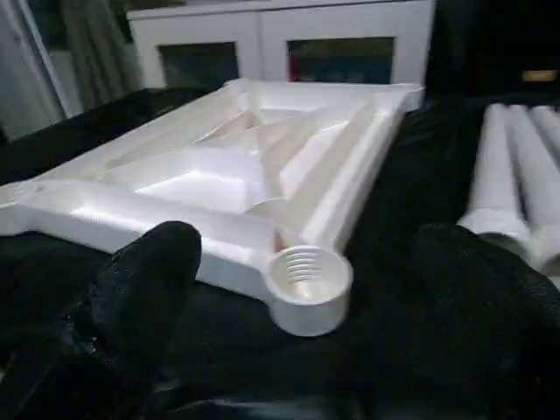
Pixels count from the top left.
Prompt: Camera distance of pixel 251,168, in centimetres? A rough figure will do. Number only.
Response: 46

Prompt: Checking: how far is pixel 521,311 from my camera right now, in centimetres? A rough figure will do. Number only.
Response: 6

Prompt: Which is further off, pixel 430,339 or pixel 142,297?
Response: pixel 430,339

